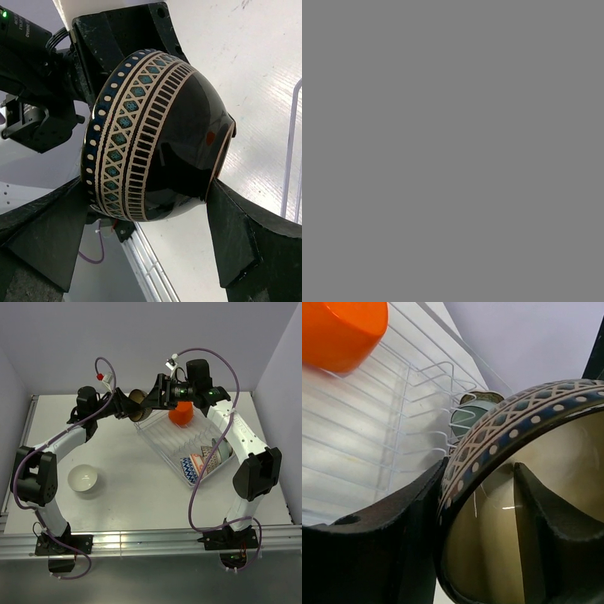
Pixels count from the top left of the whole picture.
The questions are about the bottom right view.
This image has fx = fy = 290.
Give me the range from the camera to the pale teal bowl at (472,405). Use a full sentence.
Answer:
The distance from the camera to the pale teal bowl at (472,405) is 487 millimeters.
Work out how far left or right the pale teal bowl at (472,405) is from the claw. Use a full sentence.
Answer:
The left/right displacement of the pale teal bowl at (472,405) relative to the tool tip is 32 millimeters left.
